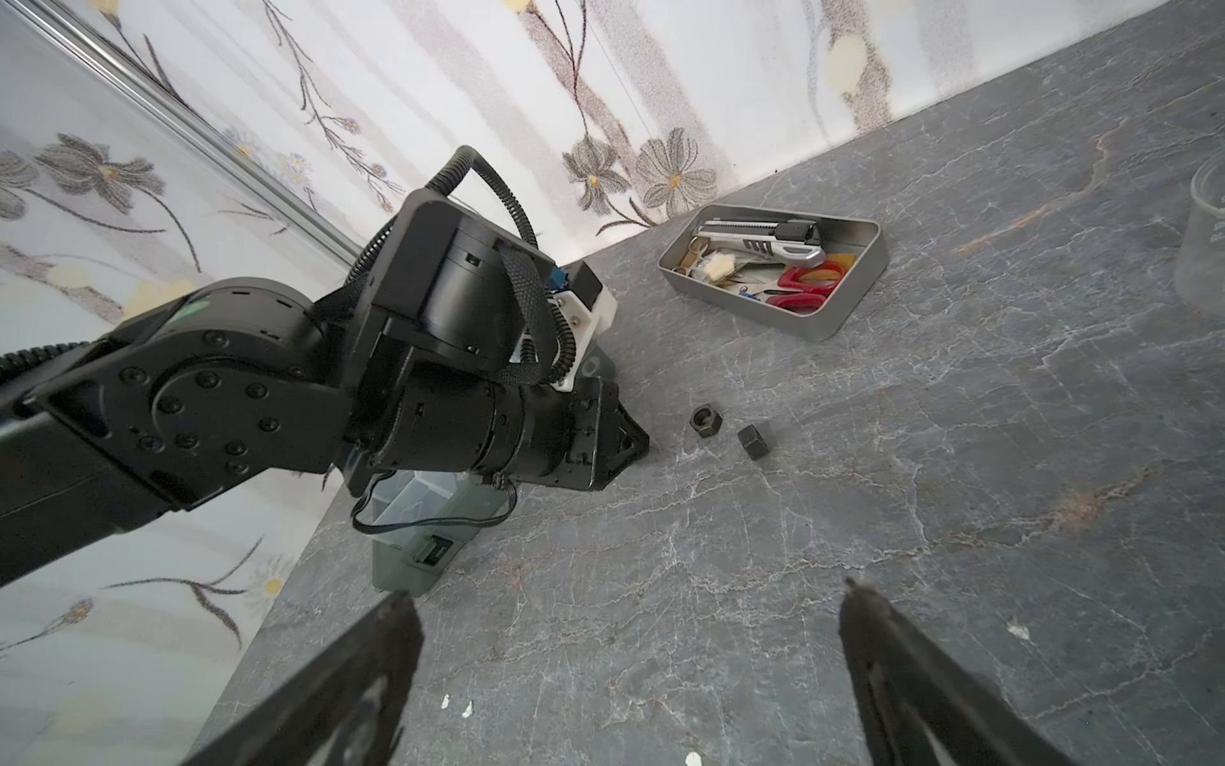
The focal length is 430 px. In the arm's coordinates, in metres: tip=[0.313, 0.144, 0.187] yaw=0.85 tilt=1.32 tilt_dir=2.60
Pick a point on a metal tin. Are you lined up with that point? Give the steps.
Metal tin: pixel (829, 312)
Going straight down, the gripper lands at: (852, 725)
Gap right in the picture ≈ 0.069 m (measured parallel to the ground, though from here the point appears left of the landing spot)
Gap up in the picture ≈ 0.205 m
Picture right, in the arm's axes = (cos(yaw), sin(yaw)) = (cos(0.85), sin(0.85)) = (0.660, 0.751)
Picture up, in the arm's axes = (-sin(yaw), cos(yaw)) = (-0.751, 0.660)
Move = gap right · picture right + gap up · picture up = 0.069 · (0.660, 0.751) + 0.205 · (-0.751, 0.660) = (-0.108, 0.187) m
Target = tip + move = (0.313, 0.144) + (-0.108, 0.187) = (0.205, 0.331) m
Length of the move = √((-0.108)² + 0.187²) = 0.216 m
Lined up (within 0.02 m)? 0.216 ≥ 0.02, so no
